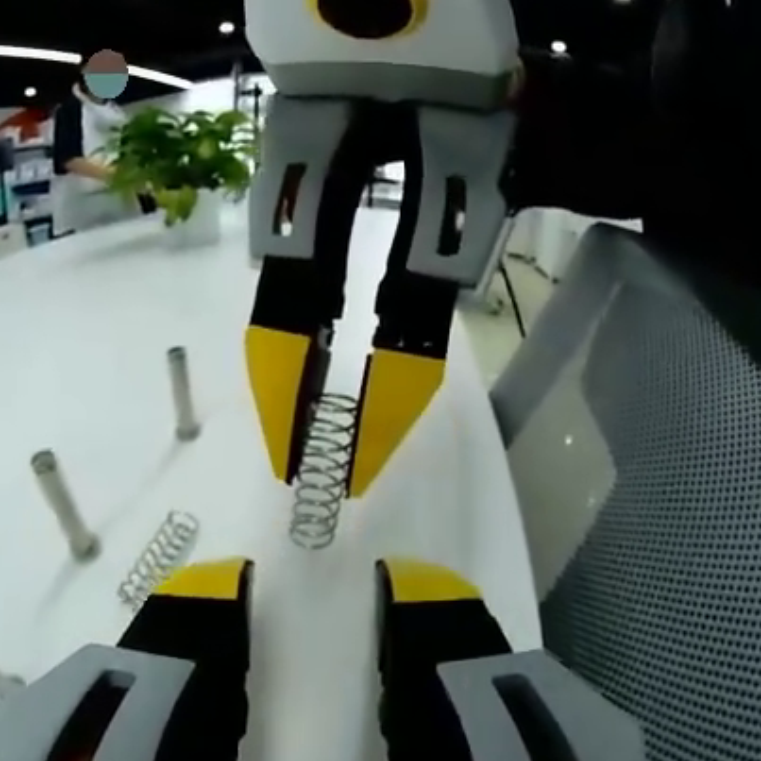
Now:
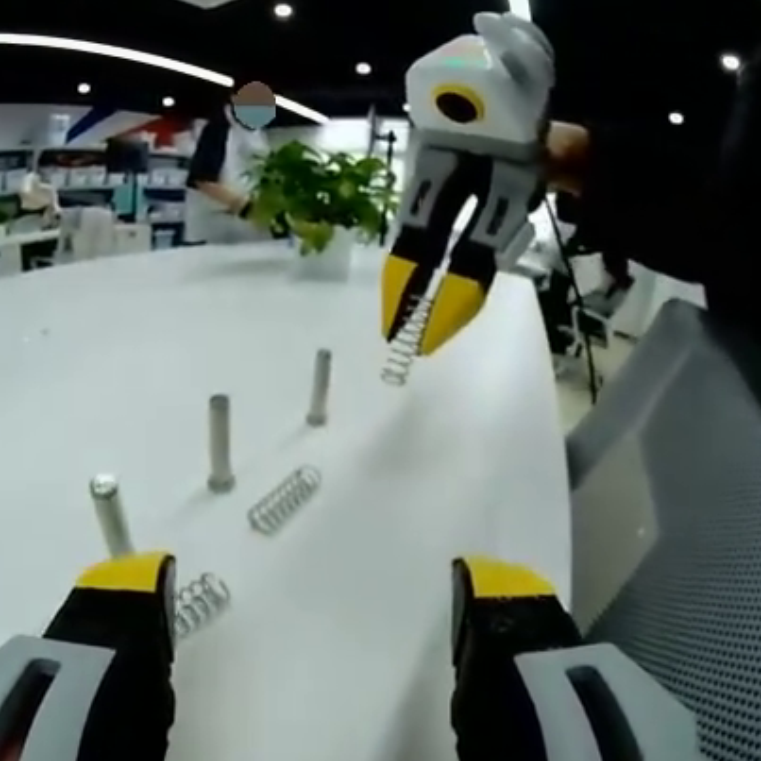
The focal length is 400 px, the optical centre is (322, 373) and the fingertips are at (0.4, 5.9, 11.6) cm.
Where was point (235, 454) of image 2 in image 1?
[97, 502]
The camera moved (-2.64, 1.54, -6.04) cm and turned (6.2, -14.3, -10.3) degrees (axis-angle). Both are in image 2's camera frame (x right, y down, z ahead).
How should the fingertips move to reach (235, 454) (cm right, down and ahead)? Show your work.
Same point in image 1: (97, 502)
Lens distortion: too large to triangulate
Estimated depth: about 26.0 cm
Right of the camera: about -5.9 cm
Down from the camera: about 5.4 cm
Offset = (right, down, depth) - fingertips = (-5.9, 5.4, 26.0) - (0.4, 5.9, 11.6) = (-6.3, -0.5, 14.4) cm
Is that point where the fingertips would close? no
